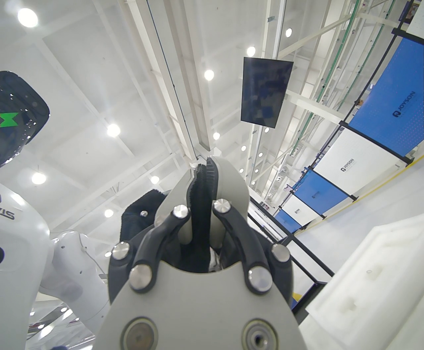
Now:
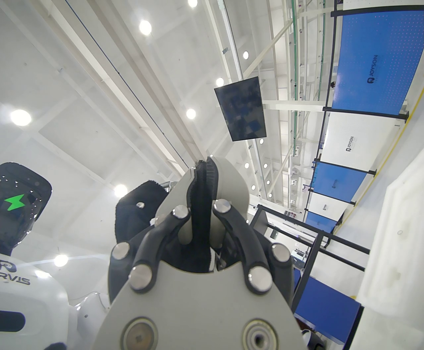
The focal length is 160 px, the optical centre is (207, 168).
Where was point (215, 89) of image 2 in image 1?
[244, 58]
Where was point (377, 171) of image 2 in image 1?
[358, 198]
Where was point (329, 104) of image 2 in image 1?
[347, 120]
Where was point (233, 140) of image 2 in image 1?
[241, 119]
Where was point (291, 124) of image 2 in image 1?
[301, 124]
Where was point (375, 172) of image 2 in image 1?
[355, 198]
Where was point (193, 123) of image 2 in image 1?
[207, 86]
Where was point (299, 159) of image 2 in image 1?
[293, 160]
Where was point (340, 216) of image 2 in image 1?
[306, 222]
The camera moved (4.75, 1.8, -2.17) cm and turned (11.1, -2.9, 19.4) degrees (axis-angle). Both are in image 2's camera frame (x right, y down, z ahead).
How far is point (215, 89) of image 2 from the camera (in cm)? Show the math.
Match in image 1: (244, 58)
Lens distortion: small
Corrected for the turn = (244, 58) rotated by (-11.1, 2.9, -19.4) degrees = (218, 91)
Shift in x = 218 - 215 = 3 px, too small to triangulate
Depth ~ 311.5 cm
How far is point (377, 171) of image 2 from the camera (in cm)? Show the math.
Match in image 1: (358, 198)
Lens distortion: too large to triangulate
Depth ~ 302.8 cm
